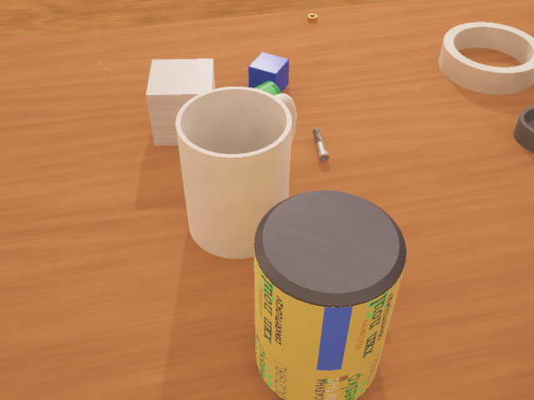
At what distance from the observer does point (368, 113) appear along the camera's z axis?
54.0cm

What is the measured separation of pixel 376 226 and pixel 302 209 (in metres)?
0.04

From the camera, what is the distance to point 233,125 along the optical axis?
424 millimetres

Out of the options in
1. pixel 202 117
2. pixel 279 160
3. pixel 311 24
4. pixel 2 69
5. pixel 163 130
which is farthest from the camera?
pixel 311 24

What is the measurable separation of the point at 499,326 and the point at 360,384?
113 millimetres

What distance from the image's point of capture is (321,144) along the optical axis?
497mm

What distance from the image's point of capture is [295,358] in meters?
0.30

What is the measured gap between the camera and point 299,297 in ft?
0.87

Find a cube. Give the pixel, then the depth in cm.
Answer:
(269,71), 53.8 cm

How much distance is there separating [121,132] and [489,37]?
1.263ft

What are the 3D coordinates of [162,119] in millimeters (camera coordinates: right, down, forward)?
(-86, -66, 487)

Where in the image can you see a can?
(324,293)

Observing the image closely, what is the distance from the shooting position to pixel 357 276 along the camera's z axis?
27.0 centimetres

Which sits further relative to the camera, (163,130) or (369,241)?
(163,130)

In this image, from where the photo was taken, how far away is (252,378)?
354 millimetres

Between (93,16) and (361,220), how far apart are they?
2.734 feet

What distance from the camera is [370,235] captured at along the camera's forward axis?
0.945 ft

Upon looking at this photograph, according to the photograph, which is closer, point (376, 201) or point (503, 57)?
point (376, 201)

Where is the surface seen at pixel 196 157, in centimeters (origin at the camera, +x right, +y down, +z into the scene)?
(-4.3, -2.6, 36.1)
